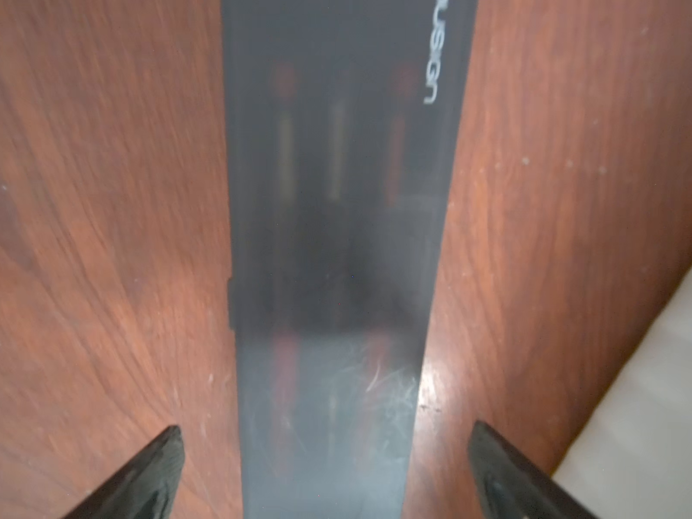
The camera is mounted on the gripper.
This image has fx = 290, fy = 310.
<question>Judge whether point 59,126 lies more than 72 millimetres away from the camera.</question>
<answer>yes</answer>
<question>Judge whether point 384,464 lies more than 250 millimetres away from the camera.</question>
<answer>no</answer>
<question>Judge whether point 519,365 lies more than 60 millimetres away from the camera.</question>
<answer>yes</answer>
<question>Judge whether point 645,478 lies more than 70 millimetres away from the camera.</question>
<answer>yes</answer>
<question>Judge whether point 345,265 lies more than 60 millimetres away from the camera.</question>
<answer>yes</answer>
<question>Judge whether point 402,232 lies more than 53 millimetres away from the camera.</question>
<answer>yes</answer>
